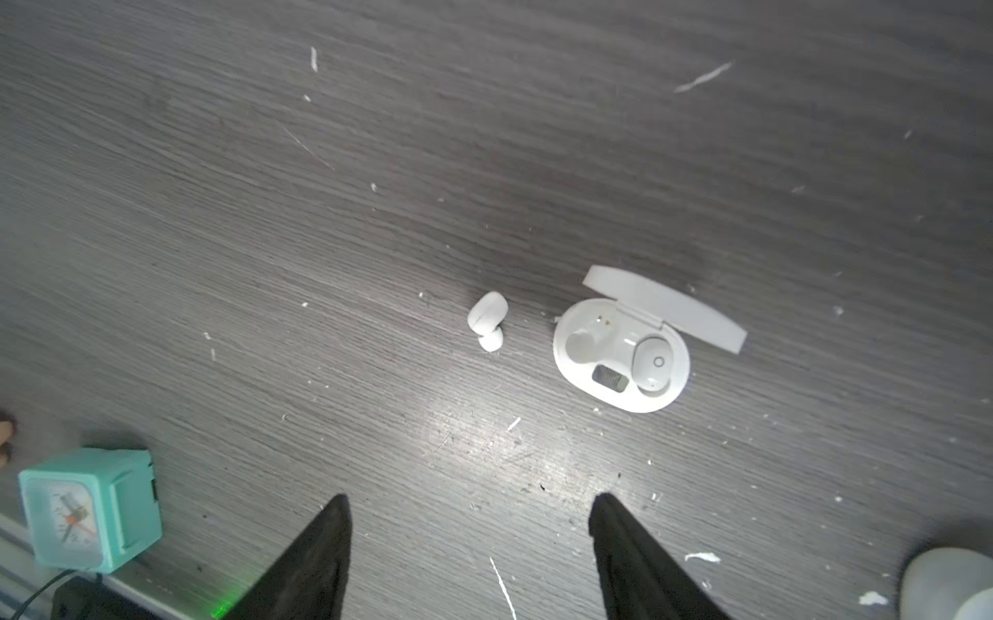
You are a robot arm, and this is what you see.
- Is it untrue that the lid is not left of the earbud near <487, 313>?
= no
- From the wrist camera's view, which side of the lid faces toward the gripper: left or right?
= left
